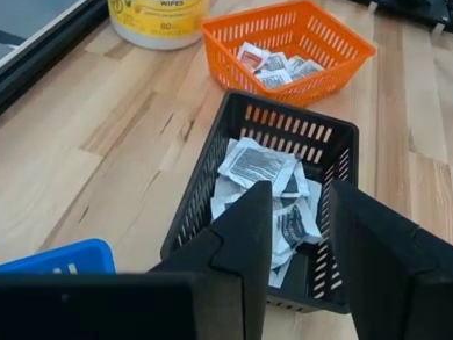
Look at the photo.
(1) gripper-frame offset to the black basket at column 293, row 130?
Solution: 1.1 cm to the right, 5.3 cm down and 21.2 cm forward
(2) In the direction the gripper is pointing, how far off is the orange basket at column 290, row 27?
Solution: 37.2 cm
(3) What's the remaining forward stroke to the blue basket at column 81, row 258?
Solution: 6.4 cm
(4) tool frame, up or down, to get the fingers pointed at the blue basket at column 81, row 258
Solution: down
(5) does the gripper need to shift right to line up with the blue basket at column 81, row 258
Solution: no
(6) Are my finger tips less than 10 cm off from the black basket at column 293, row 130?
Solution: no
